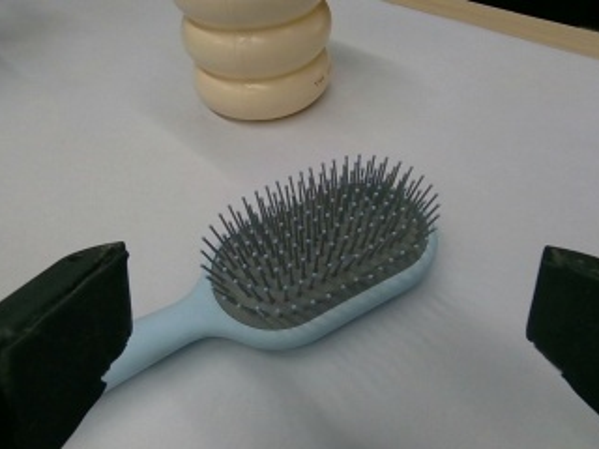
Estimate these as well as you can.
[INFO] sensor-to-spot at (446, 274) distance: 0.200 meters.
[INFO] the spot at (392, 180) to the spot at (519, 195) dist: 0.081 meters.
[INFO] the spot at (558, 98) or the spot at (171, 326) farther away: The spot at (558, 98).
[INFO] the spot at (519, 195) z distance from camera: 0.230 meters.
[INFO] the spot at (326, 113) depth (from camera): 0.292 meters.
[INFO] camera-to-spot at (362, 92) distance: 0.306 meters.
